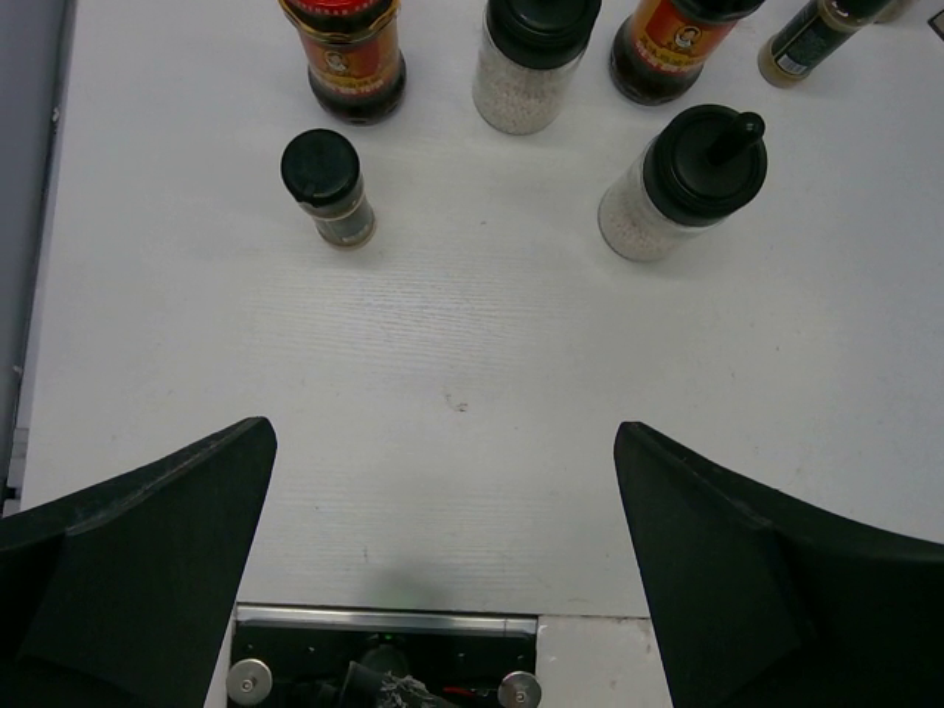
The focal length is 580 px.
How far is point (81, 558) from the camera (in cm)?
7.4
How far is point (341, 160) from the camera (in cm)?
29.3
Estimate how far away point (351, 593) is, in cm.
38.1
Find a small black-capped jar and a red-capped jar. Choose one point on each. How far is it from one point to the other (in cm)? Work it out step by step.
Small black-capped jar: at (322, 177), depth ~ 29.1 cm
Red-capped jar: at (348, 36), depth ~ 29.4 cm
Offset in the image plane ~ 7.5 cm
Depth offset = 29.4 - 29.1 = 0.3 cm
Distance = sqrt(offset in the image plane**2 + depth offset**2) = sqrt(7.5**2 + 0.3**2) = 7.5 cm
